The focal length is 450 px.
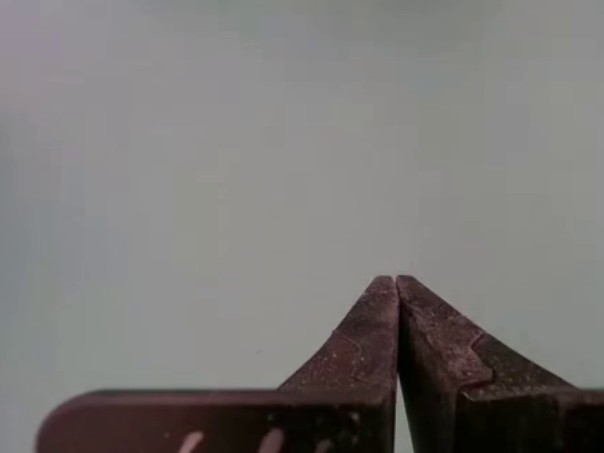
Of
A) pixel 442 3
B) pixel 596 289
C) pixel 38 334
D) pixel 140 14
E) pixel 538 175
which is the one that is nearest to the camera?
pixel 596 289

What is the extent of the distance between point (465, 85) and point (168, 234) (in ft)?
0.654

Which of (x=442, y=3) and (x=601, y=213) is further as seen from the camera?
(x=442, y=3)

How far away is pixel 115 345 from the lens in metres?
0.244

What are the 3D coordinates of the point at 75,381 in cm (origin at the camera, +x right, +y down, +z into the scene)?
(-11.3, 7.8, 24.1)

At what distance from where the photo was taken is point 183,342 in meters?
0.236

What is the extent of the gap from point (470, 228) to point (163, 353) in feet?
0.555

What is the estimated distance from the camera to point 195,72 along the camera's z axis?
0.324 metres

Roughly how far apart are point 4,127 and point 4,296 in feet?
0.441

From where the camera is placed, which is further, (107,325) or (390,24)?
(390,24)

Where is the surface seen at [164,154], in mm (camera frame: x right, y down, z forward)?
(-86, -45, 296)

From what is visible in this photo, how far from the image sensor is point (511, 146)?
241mm

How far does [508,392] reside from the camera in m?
0.054

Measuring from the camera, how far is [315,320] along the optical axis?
225 mm

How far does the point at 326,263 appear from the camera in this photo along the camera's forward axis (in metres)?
0.237

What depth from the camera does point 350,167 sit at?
260 millimetres

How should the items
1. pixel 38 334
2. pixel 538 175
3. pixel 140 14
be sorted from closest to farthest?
pixel 538 175 → pixel 38 334 → pixel 140 14

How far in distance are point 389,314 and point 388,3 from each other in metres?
0.296

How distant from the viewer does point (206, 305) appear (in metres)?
0.243

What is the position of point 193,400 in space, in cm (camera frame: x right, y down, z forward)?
(-0.8, 1.3, 3.6)

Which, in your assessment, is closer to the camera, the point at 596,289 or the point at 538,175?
the point at 596,289

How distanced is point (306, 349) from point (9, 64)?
12.99 inches
